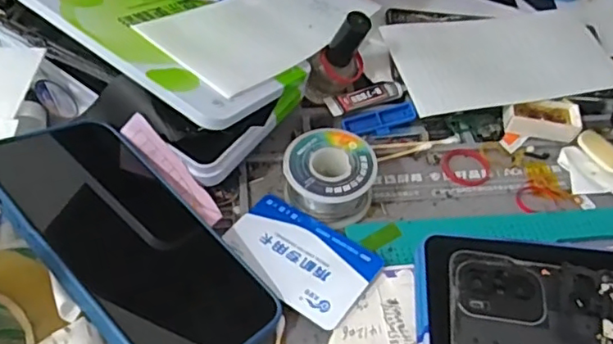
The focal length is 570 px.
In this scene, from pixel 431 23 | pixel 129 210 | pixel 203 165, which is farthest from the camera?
pixel 431 23

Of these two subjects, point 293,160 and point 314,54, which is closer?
point 293,160

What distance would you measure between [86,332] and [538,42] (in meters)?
0.365

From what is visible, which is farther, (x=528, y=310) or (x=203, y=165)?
(x=203, y=165)

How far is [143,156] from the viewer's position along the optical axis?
0.342 metres

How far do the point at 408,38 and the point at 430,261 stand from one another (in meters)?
0.173

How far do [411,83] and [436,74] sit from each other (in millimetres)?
21

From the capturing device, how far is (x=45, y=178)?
14.51 inches

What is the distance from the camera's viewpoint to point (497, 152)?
38.8 centimetres

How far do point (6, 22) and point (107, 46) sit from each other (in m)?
0.091

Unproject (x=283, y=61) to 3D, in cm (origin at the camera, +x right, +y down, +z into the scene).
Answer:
(-1.5, -6.9, 35.8)

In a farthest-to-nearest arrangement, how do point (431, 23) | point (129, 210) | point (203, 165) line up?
1. point (431, 23)
2. point (129, 210)
3. point (203, 165)

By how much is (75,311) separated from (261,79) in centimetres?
16.2

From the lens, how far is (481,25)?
43.4cm

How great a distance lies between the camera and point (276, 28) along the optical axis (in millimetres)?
388

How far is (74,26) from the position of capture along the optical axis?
32.4 centimetres

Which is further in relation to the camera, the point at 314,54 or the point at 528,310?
the point at 314,54

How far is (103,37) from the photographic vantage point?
32.1cm

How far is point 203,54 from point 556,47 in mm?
264

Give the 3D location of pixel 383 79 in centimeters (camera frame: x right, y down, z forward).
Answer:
(5.4, -6.5, 40.2)

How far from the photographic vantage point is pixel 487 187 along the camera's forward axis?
371 millimetres

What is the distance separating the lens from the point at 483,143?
0.390m

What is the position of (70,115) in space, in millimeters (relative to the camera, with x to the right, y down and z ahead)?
(-146, -35, 357)
